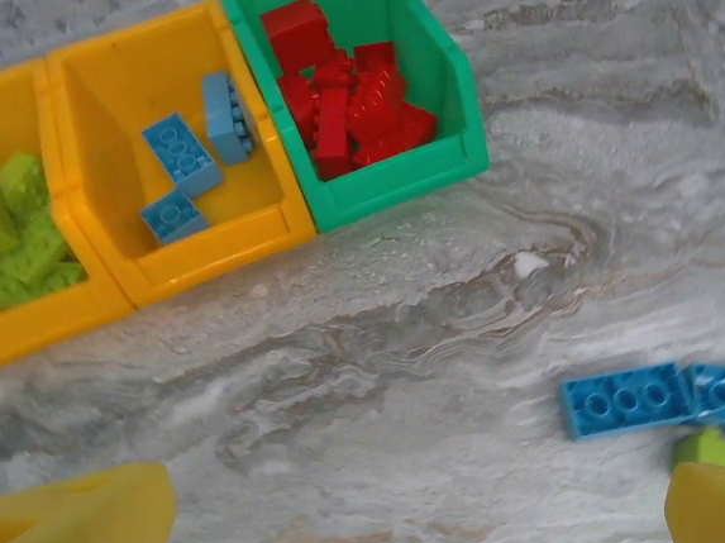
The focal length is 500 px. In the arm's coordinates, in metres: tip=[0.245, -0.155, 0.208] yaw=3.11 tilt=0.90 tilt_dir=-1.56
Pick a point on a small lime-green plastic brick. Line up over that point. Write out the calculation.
Small lime-green plastic brick: at (41, 249)
Spot straight below the gripper: (439, 526)
Gap right in the picture ≈ -0.257 m
Gap up in the picture ≈ 0.164 m
Picture right, in the arm's axes = (cos(yaw), sin(yaw)) = (cos(3.11), sin(3.11)) = (-1.000, 0.032)
Picture up, in the arm's axes = (-sin(yaw), cos(yaw)) = (-0.032, -1.000)
Move = gap right × picture right + gap up × picture up = -0.257 × (-1.000, 0.032) + 0.164 × (-0.032, -1.000) = (0.252, -0.172) m
Goal = tip + move = (0.245, -0.155) + (0.252, -0.172) = (0.497, -0.327) m
Length of the move = √(0.252² + (-0.172)²) = 0.305 m
Lined up to begin with (within 0.02 m)? 0.305 ≥ 0.02, so no
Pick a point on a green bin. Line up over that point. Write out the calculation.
Green bin: at (437, 70)
Spot straight below the gripper: (439, 526)
Gap right in the picture ≈ 0.005 m
Gap up in the picture ≈ 0.269 m
Picture right, in the arm's axes = (cos(yaw), sin(yaw)) = (cos(3.11), sin(3.11)) = (-1.000, 0.032)
Picture up, in the arm's axes = (-sin(yaw), cos(yaw)) = (-0.032, -1.000)
Move = gap right × picture right + gap up × picture up = 0.005 × (-1.000, 0.032) + 0.269 × (-0.032, -1.000) = (-0.014, -0.269) m
Goal = tip + move = (0.245, -0.155) + (-0.014, -0.269) = (0.231, -0.424) m
Length of the move = √((-0.014)² + (-0.269)²) = 0.269 m
Lined up to begin with (within 0.02 m)? 0.269 ≥ 0.02, so no
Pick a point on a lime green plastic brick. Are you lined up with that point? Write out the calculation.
Lime green plastic brick: at (706, 448)
Spot straight below the gripper: (439, 526)
Gap right in the picture ≈ 0.134 m
Gap up in the picture ≈ 0.033 m
Picture right, in the arm's axes = (cos(yaw), sin(yaw)) = (cos(3.11), sin(3.11)) = (-1.000, 0.032)
Picture up, in the arm's axes = (-sin(yaw), cos(yaw)) = (-0.032, -1.000)
Move = gap right × picture right + gap up × picture up = 0.134 × (-1.000, 0.032) + 0.033 × (-0.032, -1.000) = (-0.135, -0.029) m
Goal = tip + move = (0.245, -0.155) + (-0.135, -0.029) = (0.110, -0.184) m
Length of the move = √((-0.135)² + (-0.029)²) = 0.138 m
Lined up (within 0.02 m)? 0.138 ≥ 0.02, so no
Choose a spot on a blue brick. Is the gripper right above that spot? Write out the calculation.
Blue brick: at (186, 161)
Spot straight below the gripper: (439, 526)
Gap right in the picture ≈ -0.175 m
Gap up in the picture ≈ 0.236 m
Picture right, in the arm's axes = (cos(yaw), sin(yaw)) = (cos(3.11), sin(3.11)) = (-1.000, 0.032)
Picture up, in the arm's axes = (-sin(yaw), cos(yaw)) = (-0.032, -1.000)
Move = gap right × picture right + gap up × picture up = -0.175 × (-1.000, 0.032) + 0.236 × (-0.032, -1.000) = (0.167, -0.242) m
Goal = tip + move = (0.245, -0.155) + (0.167, -0.242) = (0.412, -0.397) m
Length of the move = √(0.167² + (-0.242)²) = 0.294 m
Lined up (within 0.02 m)? 0.294 ≥ 0.02, so no
